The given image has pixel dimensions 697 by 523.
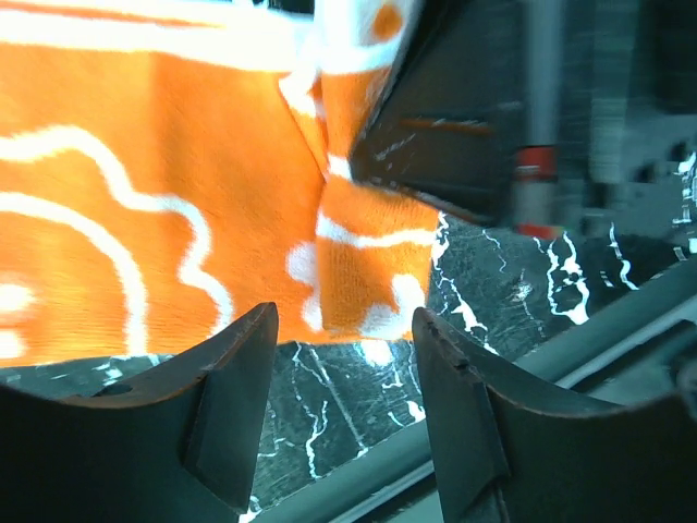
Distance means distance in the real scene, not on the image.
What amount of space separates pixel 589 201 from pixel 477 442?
2.04 inches

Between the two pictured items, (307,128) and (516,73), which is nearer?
(516,73)

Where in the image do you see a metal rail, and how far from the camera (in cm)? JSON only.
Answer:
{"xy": [407, 449], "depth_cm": 22.7}

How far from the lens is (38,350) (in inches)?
6.45

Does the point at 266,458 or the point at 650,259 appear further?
the point at 650,259

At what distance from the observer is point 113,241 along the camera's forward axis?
0.553 ft

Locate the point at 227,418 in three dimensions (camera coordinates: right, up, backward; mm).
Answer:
(-27, -34, -94)

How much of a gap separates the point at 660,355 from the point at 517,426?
0.827 ft

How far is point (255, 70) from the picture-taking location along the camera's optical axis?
0.17 metres

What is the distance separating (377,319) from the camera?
6.79 inches

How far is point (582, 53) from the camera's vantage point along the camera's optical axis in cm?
7.3

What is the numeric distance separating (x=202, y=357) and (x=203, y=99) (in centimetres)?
11.6

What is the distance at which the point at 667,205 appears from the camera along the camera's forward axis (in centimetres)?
23.7

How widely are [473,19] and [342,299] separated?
0.355 feet

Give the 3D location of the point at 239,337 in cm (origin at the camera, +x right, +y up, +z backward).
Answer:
(-2.9, -1.9, -11.1)

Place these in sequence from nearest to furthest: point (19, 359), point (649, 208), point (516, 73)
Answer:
point (516, 73), point (19, 359), point (649, 208)

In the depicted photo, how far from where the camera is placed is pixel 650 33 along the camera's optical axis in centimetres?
6.9

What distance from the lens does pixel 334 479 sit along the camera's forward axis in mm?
219
